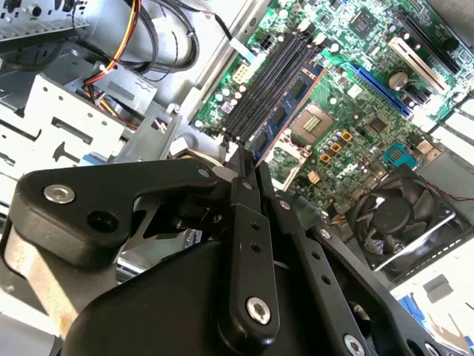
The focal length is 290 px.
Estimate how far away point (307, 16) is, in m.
0.295
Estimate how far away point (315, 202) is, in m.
0.418
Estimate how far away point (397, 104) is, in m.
0.335
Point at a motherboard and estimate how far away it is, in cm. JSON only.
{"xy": [392, 70], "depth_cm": 32.2}
